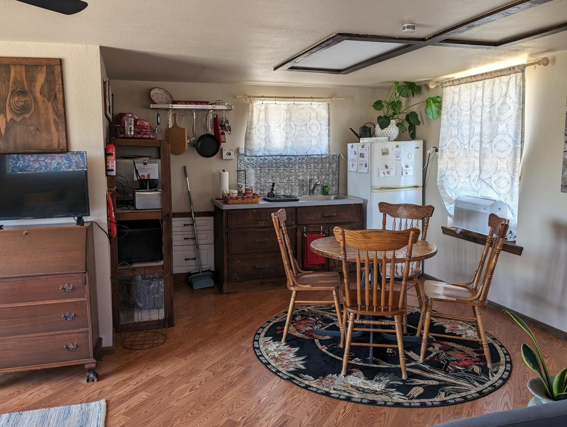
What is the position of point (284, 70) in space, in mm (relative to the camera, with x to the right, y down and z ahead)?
(12, -1286, 4134)

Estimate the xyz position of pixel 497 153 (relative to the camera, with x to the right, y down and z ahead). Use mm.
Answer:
(1817, -509, 3959)

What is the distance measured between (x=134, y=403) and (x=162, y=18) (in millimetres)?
2130

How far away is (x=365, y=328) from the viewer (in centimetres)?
314

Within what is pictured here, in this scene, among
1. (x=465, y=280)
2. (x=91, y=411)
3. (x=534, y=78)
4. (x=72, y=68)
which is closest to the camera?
(x=91, y=411)

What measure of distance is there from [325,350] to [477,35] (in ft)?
7.53

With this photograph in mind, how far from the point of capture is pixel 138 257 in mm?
3604

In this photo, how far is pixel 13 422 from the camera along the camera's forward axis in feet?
7.90

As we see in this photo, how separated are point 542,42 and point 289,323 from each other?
2.59m

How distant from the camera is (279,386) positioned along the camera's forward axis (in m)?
2.82

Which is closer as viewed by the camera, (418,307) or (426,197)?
(418,307)

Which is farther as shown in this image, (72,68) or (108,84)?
(108,84)

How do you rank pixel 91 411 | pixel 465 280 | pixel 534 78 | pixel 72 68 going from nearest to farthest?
pixel 91 411
pixel 72 68
pixel 534 78
pixel 465 280

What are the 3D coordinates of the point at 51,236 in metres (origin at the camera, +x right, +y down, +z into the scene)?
(-1.44, 0.14, 2.81)

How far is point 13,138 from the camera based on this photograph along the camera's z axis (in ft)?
9.52

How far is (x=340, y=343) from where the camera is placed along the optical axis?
333 centimetres

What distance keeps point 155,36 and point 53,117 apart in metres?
0.86

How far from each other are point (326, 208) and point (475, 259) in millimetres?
1506

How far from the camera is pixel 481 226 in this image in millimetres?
4140

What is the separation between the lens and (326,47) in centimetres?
310

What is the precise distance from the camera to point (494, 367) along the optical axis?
3.03 m

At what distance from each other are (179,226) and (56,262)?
2.20 m

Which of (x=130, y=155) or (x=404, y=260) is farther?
(x=130, y=155)
